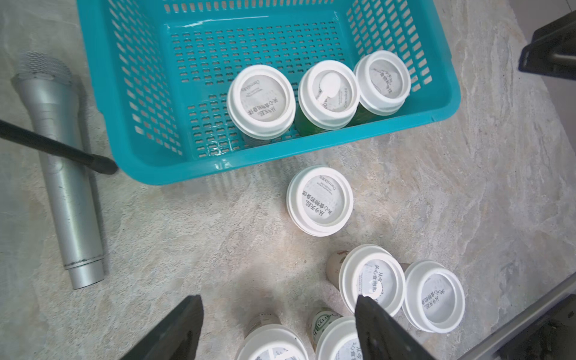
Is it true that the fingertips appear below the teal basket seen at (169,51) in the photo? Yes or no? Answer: Yes.
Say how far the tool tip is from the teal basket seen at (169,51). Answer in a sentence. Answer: The gap between the jaw tips and the teal basket seen at (169,51) is about 31.7 centimeters.
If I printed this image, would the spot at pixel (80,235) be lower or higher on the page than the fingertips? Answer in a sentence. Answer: In the image, the spot at pixel (80,235) appears higher than the fingertips.
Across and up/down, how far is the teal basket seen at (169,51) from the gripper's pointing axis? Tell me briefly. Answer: Move 14.9 centimeters left and 11.8 centimeters up.
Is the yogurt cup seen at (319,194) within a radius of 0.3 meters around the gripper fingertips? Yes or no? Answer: Yes.
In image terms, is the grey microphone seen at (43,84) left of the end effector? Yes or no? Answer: Yes.
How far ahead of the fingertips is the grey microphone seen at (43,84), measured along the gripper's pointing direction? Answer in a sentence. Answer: The grey microphone seen at (43,84) lies ahead of the gripper tips, along the gripper axis, by 16.0 centimeters.
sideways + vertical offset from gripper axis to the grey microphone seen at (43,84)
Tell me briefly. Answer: Move the gripper 23.6 centimeters left and 8.4 centimeters up.
